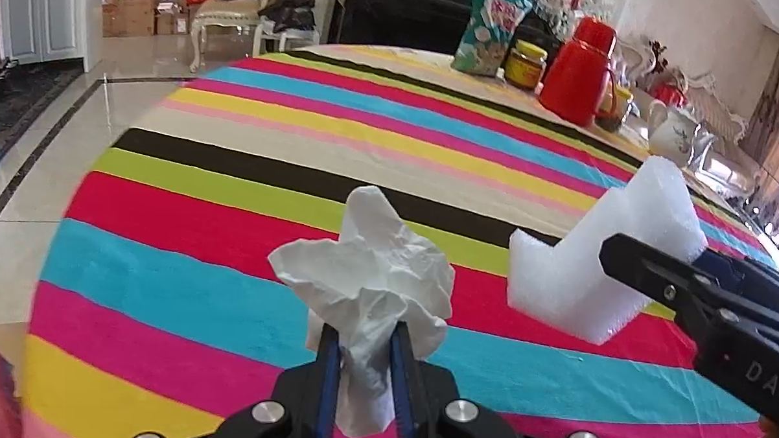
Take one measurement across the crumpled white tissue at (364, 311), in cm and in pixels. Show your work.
Physical span ~ 5.3 cm
Endpoints: (306, 335), (454, 275)
Apparent span = sqrt((454 - 306)**2 + (335 - 275)**2) = 160 px
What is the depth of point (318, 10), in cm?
227.2
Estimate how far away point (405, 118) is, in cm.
53.4
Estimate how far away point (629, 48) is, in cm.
265.5
